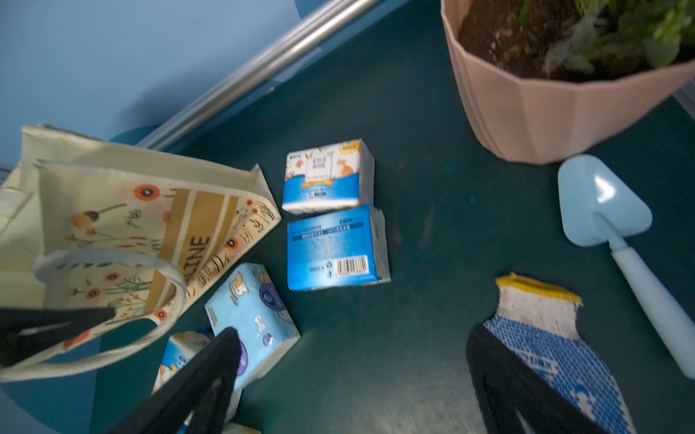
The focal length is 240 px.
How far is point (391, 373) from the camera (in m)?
0.321
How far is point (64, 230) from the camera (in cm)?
26.3
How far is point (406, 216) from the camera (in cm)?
36.3
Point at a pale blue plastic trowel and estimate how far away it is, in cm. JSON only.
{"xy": [604, 213], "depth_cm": 26.5}
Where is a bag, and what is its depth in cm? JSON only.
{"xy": [131, 225], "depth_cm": 30.8}
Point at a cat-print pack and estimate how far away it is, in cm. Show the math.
Location: (329, 174)
Edges: (322, 146), (332, 209)
Size in the image = √((332 − 322)² + (209 − 146)²) = 64 px
Actual size ≈ 9.7 cm
Depth = focal length × actual size ÷ size in the image = 240 × 9.7 ÷ 64 = 36.4 cm
